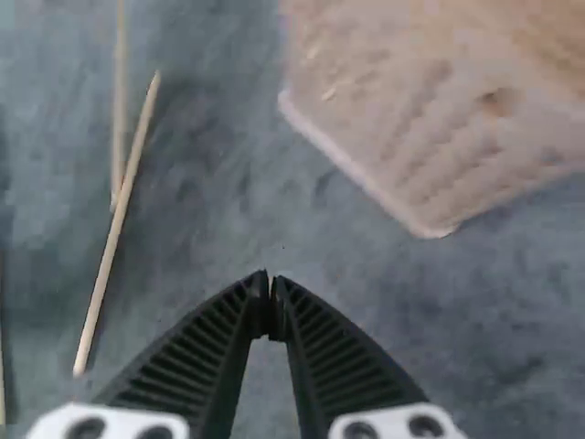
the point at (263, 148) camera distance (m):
0.270
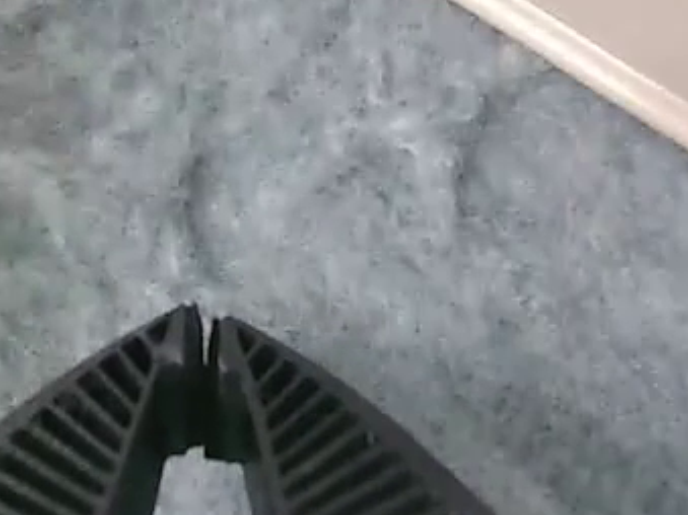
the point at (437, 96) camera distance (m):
0.167
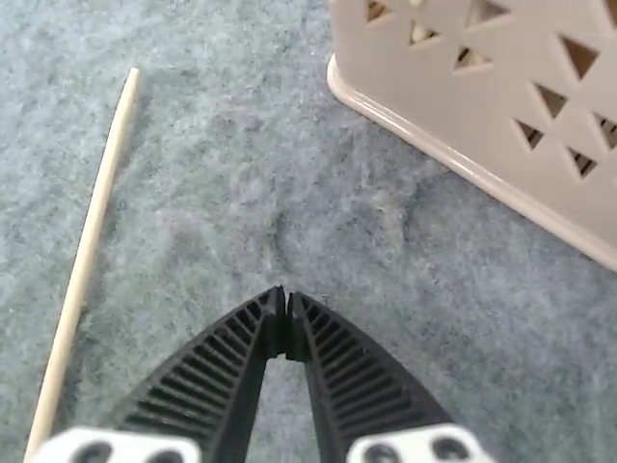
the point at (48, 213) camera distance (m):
0.185
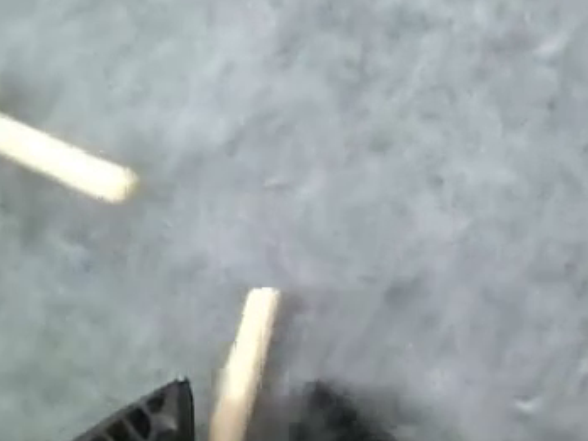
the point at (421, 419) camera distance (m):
0.130
